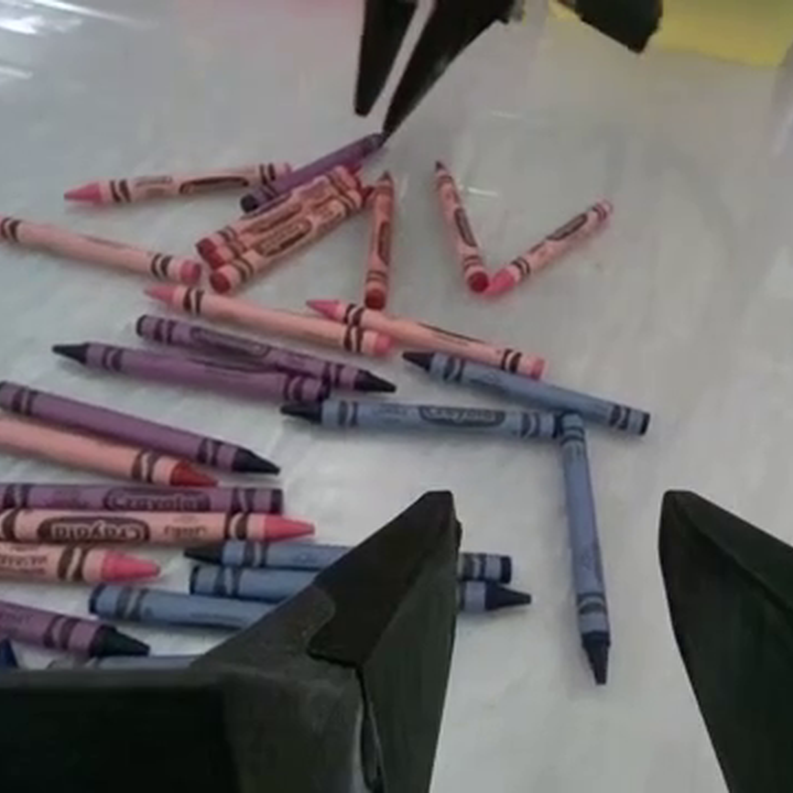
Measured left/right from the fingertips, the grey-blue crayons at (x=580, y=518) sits 1.7 centimeters to the right.
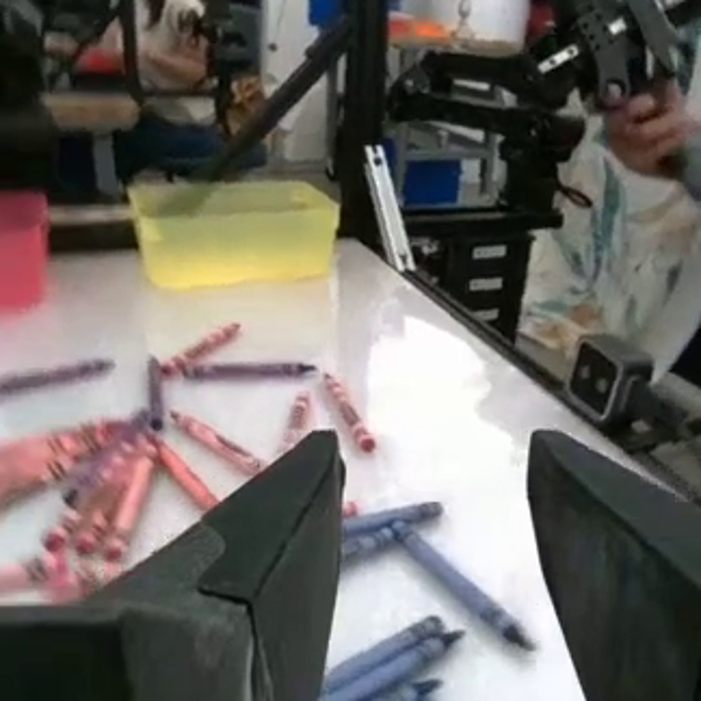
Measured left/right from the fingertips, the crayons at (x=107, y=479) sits 15.0 centimeters to the left.
